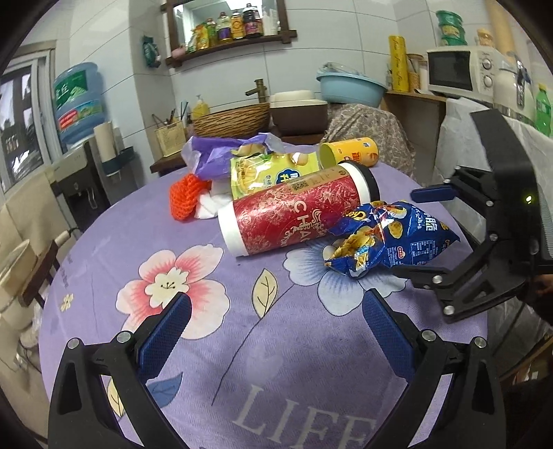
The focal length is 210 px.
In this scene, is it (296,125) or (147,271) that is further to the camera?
(296,125)

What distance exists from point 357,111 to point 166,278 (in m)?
0.864

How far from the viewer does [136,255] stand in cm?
27.3

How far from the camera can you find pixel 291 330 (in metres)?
0.168

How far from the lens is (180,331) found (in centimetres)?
9.1

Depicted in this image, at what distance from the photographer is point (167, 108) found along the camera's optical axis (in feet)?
3.100

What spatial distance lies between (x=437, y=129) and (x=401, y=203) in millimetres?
1092

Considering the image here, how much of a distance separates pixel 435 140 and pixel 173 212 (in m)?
1.253

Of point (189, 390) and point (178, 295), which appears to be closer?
point (178, 295)

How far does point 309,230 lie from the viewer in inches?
8.81

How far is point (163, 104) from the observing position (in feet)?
2.955

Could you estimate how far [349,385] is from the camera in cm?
12.0

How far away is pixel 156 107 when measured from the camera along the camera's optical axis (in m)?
0.834

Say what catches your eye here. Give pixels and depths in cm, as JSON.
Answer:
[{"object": "red canister", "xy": [297, 211], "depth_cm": 21.3}]

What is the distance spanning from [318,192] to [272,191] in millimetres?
49

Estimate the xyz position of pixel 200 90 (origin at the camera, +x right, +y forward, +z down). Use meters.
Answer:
(-0.462, 1.005, -0.851)

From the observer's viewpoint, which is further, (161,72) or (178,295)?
(161,72)

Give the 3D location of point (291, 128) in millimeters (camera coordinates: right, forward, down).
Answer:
(54, 761, -406)
